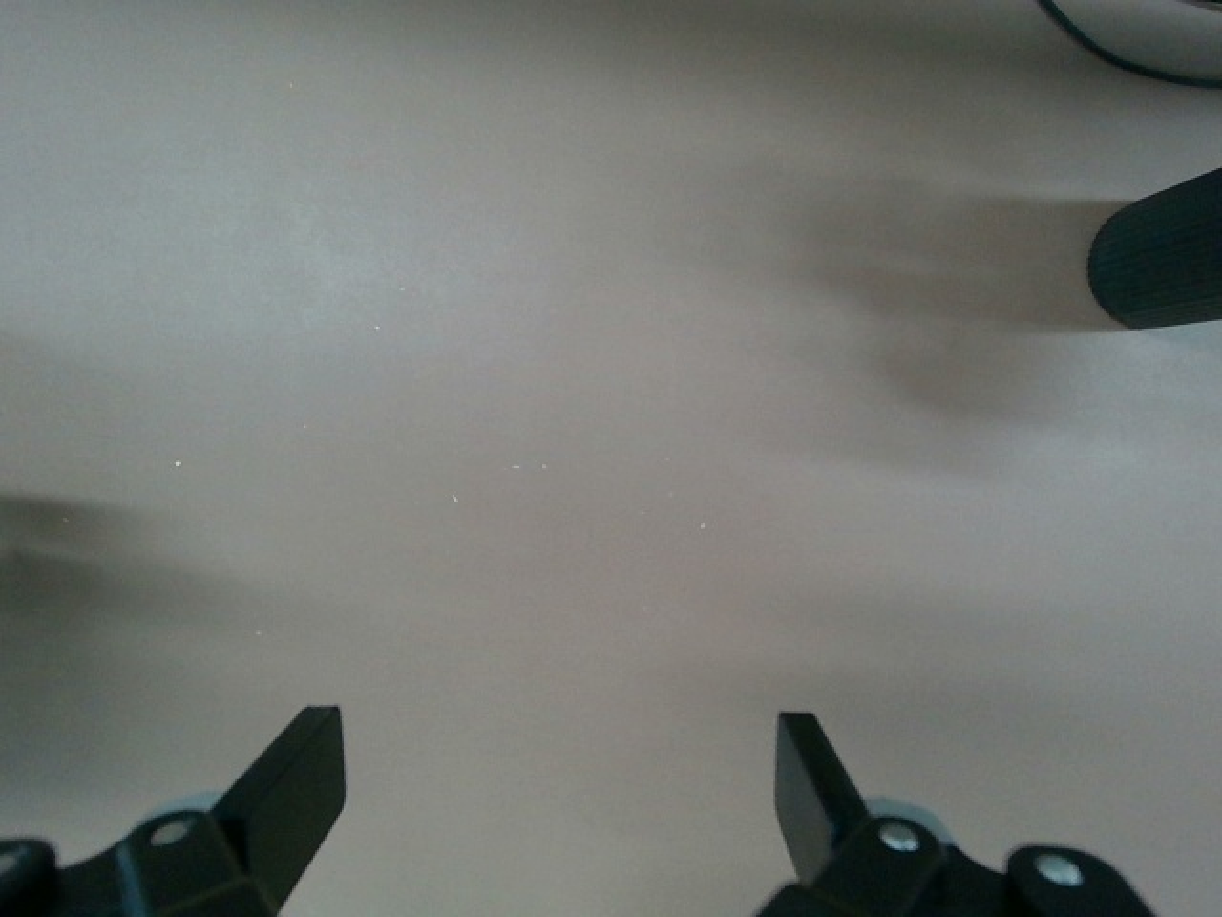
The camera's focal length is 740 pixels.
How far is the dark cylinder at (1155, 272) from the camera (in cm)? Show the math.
Physical span ≈ 8.9 cm
Opposite edges: (1155, 195), (1155, 325)
Apparent span = 325 − 195 = 130 px
Depth = focal length × physical span ÷ apparent span = 740 × 8.9 ÷ 130 = 50.7 cm
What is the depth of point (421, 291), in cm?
56.7
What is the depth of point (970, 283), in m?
0.559
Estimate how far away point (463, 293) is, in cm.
56.6
